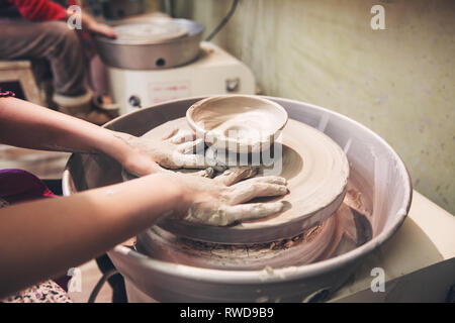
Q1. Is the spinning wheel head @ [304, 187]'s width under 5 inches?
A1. no

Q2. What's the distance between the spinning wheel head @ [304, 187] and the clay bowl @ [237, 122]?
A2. 6.8 inches

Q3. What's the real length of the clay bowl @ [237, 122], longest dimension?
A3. 6.4 inches

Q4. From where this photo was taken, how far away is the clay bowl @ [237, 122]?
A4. 25.9 inches

